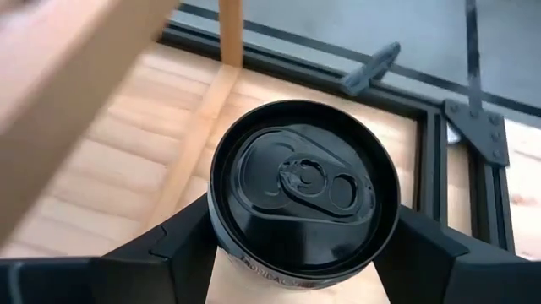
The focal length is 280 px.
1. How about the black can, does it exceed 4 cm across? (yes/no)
yes
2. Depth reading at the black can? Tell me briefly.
Looks like 8.1 cm.
